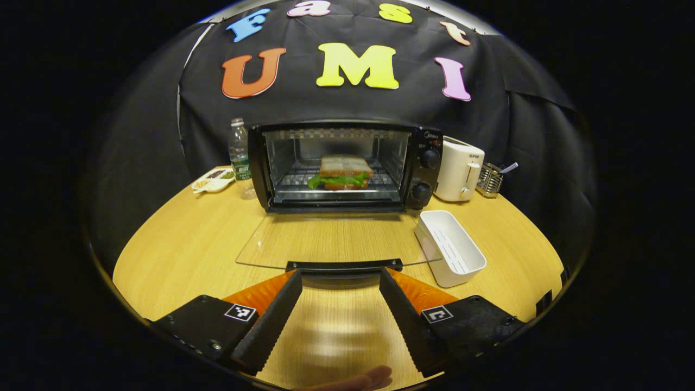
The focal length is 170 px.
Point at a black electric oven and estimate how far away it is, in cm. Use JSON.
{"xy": [399, 147], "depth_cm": 28.8}
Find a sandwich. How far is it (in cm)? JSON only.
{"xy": [346, 172], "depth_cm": 30.0}
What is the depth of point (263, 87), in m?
0.495
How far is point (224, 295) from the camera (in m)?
0.150
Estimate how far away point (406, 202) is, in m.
0.302
